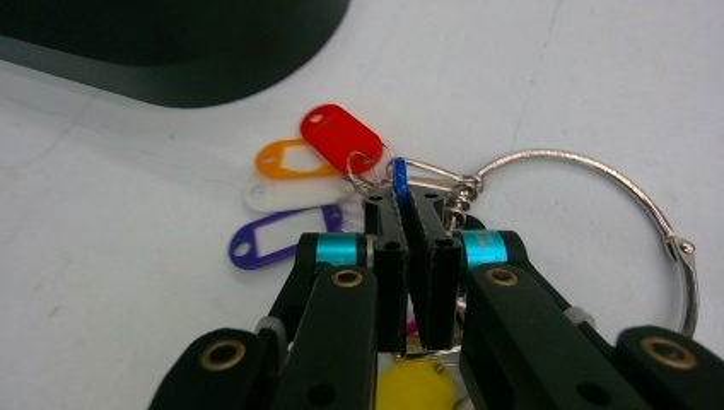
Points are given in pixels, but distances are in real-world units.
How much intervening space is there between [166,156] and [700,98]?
0.235 m

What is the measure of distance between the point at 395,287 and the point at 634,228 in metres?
0.112

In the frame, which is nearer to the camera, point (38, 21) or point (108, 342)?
point (108, 342)

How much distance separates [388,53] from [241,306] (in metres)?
0.132

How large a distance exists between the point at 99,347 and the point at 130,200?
6.2cm

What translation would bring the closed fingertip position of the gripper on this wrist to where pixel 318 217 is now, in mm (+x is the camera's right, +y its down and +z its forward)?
(-26, -3, 40)

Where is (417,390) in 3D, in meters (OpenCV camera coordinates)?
(0.017, 0.057, 0.114)

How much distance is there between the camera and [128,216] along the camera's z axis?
6.39 inches

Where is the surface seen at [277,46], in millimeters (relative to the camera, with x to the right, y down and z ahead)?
(-36, -69, 160)

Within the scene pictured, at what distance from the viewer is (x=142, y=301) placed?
0.149 meters

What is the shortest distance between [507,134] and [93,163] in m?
0.190

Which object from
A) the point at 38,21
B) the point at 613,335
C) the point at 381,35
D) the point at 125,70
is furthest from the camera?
the point at 38,21

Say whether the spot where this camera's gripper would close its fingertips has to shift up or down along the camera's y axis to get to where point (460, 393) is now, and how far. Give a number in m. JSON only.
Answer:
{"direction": "down", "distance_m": 0.047}

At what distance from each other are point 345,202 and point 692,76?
6.26 inches

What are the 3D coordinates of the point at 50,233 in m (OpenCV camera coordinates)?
(-0.138, 0.012, 0.163)

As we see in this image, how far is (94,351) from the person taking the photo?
0.472 feet

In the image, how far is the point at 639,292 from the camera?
0.132m

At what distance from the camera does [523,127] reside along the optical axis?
15.8 cm

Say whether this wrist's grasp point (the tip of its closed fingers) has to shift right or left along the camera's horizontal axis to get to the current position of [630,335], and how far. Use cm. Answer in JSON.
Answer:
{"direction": "right", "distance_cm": 3.2}

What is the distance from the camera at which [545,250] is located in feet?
0.459

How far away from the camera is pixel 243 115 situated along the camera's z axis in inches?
6.85

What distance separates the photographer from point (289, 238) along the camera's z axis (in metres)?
0.151

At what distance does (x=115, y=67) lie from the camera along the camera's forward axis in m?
0.156

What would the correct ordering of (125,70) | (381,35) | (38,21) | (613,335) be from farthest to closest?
1. (38,21)
2. (381,35)
3. (125,70)
4. (613,335)

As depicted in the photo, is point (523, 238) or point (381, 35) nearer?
point (523, 238)

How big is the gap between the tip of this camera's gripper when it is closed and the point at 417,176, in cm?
4.9
